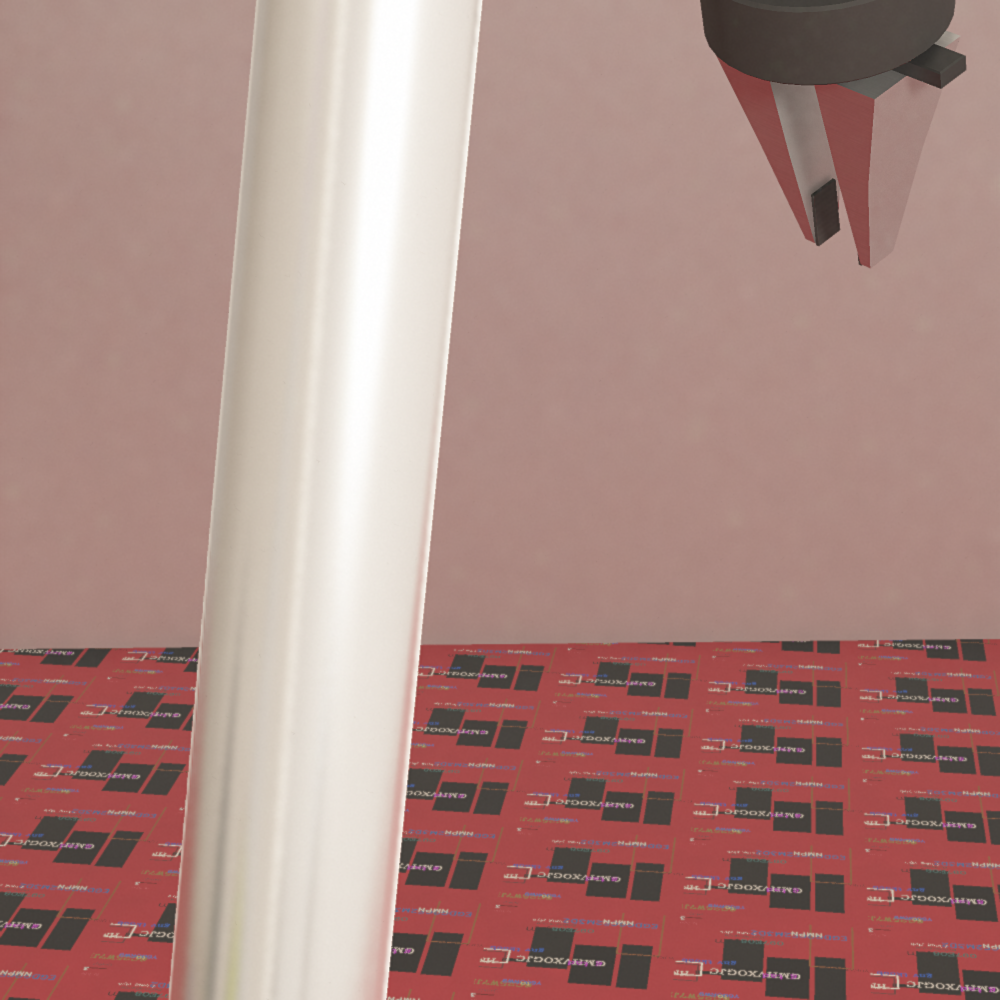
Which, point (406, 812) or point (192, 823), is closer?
point (192, 823)

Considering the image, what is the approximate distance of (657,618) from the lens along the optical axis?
364.7cm

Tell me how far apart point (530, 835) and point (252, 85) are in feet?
8.509

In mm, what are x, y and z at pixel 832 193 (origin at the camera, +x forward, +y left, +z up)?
(807, -108, 100)

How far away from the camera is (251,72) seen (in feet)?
1.536

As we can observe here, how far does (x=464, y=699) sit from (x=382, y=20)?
300.7cm

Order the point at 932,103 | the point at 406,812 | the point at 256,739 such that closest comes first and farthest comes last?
1. the point at 256,739
2. the point at 932,103
3. the point at 406,812

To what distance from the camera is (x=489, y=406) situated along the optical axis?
11.610 feet

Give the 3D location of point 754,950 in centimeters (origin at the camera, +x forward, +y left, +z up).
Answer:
(273.0, -28.0, -49.6)

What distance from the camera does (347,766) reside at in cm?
46.4

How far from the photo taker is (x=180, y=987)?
476 millimetres

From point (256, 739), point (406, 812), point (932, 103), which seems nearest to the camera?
point (256, 739)

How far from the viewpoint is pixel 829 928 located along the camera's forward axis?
2.782m

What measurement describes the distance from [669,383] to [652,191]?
278mm

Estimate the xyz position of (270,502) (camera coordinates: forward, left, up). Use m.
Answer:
(0.459, 0.042, 0.000)

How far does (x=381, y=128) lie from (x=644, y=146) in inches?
119.16

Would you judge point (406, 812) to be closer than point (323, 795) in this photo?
No

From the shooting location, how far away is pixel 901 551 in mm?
3636

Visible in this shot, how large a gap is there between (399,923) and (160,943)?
266mm

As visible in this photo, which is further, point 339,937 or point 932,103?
point 932,103

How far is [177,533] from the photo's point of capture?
11.713ft

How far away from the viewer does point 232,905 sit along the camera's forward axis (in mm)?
466

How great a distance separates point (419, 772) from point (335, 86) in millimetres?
2774
